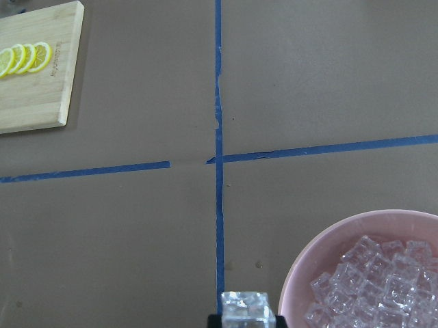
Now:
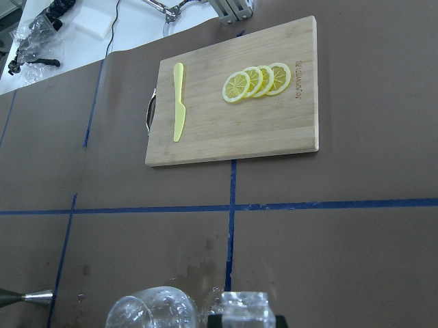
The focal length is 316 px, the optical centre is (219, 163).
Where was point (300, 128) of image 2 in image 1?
[50, 103]
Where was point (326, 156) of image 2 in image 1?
[72, 129]
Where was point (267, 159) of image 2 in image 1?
[24, 134]
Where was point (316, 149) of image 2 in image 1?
[62, 123]
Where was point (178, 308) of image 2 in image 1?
out of view
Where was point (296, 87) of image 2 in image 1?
[53, 65]
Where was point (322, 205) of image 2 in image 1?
[61, 174]
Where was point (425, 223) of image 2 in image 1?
[130, 185]
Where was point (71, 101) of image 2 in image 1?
out of view
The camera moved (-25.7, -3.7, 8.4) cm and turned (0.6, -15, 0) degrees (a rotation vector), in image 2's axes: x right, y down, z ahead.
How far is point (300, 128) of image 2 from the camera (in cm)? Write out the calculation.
In image 1: (50, 103)
Lens distortion: small
With the camera's turn undone = (50, 103) rotated by (-0.6, 15, 0) degrees = (145, 112)
Shift in x = 145 − 300 = -155 px
Pixels from centre = 145 − 219 = -74 px
Depth = (focal length × move right − pixels from centre × move ahead) / shift = (316 × (-25.7) − (-74) × 8.4) / (-155) = (-8121.2 − (-621.6)) / (-155) = -7499.6 / (-155) = 48.4 cm
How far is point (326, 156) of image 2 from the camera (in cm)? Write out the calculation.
In image 1: (72, 129)
Lens distortion: small
With the camera's turn undone = (72, 129) rotated by (-0.6, 15, 0) degrees = (164, 135)
Shift in x = 164 − 326 = -162 px
Pixels from centre = 164 − 219 = -55 px
Depth = (focal length × move right − pixels from centre × move ahead) / shift = (316 × (-25.7) − (-55) × 8.4) / (-162) = (-8121.2 − (-462)) / (-162) = -7659.2 / (-162) = 47.3 cm
